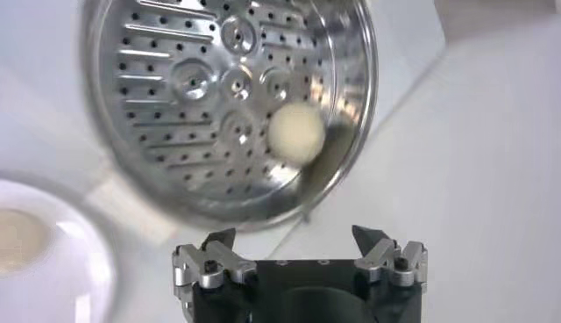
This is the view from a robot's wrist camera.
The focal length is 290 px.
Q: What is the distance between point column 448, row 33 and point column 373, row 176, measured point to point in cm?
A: The distance from point column 448, row 33 to point column 373, row 176 is 49.1cm.
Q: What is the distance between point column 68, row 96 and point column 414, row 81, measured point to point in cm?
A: The distance from point column 68, row 96 to point column 414, row 81 is 68.1cm.
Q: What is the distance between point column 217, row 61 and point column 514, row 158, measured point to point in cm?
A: The distance from point column 217, row 61 to point column 514, row 158 is 46.0cm.
